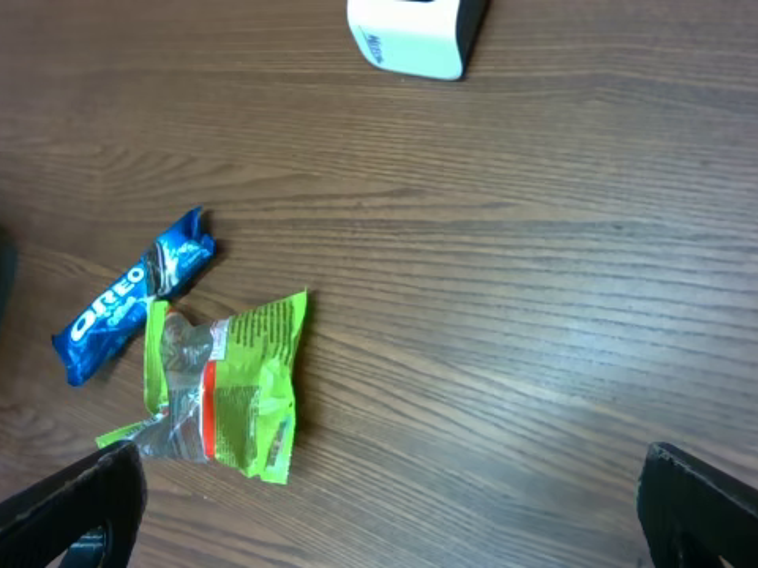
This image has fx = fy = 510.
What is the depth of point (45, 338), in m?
0.530
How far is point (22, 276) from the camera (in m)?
0.562
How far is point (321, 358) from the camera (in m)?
0.402
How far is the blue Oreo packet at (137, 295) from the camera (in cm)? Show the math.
Physical size ≈ 17.3 cm
Edge pixels: (65, 365), (204, 232)
Size in pixels = √((204 − 65)² + (365 − 232)²) = 192 px
Depth = focal length × physical size / size in pixels = 510 × 17.3 / 192 = 46.0 cm
